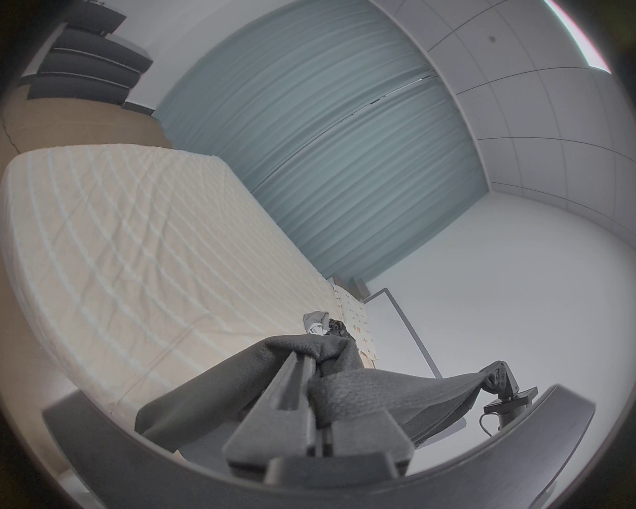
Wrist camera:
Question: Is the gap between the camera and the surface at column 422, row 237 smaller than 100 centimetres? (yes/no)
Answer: No.

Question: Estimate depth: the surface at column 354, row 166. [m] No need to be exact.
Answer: Its depth is about 1.60 metres.

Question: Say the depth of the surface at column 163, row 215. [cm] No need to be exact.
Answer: Close to 45 centimetres.

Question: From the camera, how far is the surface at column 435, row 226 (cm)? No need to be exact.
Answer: Somewhere near 190 centimetres.

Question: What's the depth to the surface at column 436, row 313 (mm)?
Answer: I'd estimate 1234 millimetres.

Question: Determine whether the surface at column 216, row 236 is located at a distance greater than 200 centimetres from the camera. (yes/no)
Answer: No.

